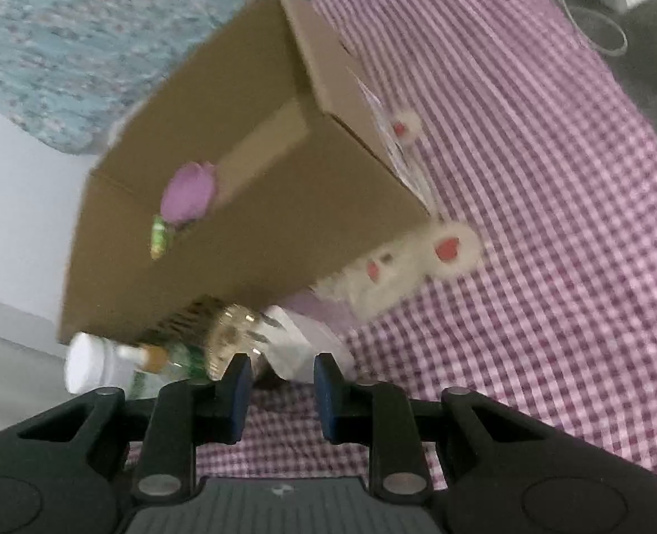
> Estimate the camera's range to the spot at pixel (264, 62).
about 347 millimetres
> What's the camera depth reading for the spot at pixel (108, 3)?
about 707 millimetres
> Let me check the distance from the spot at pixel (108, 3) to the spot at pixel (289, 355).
about 929 millimetres
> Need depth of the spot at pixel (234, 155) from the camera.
about 419 millimetres
